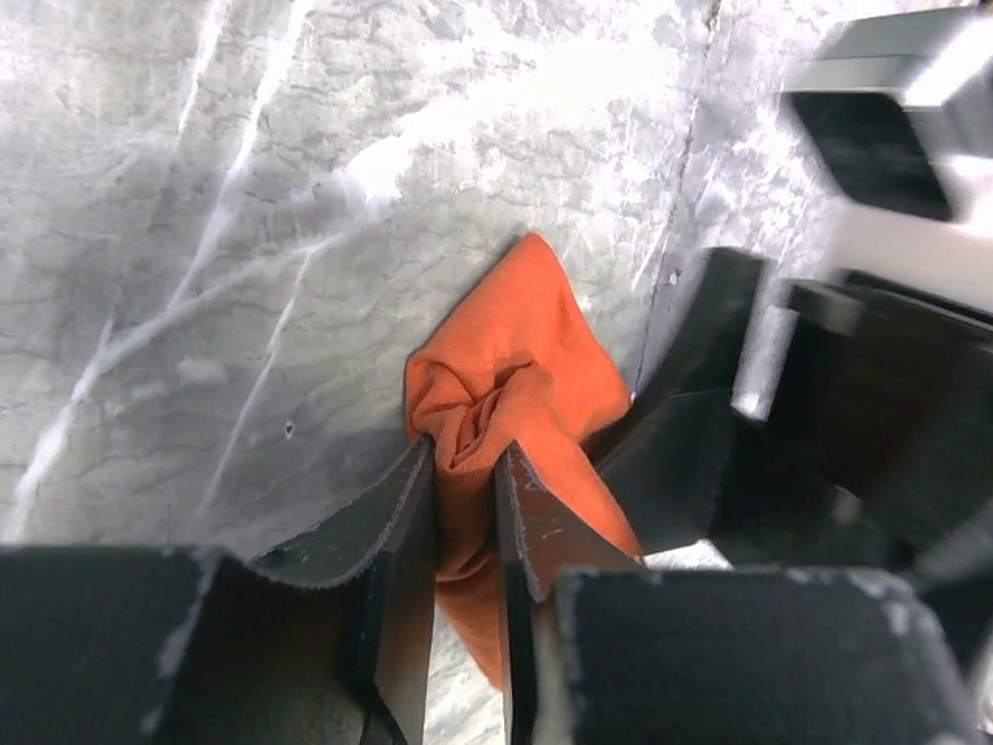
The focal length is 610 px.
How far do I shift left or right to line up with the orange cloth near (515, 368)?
1.1 centimetres right.

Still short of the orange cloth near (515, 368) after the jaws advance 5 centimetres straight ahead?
No.

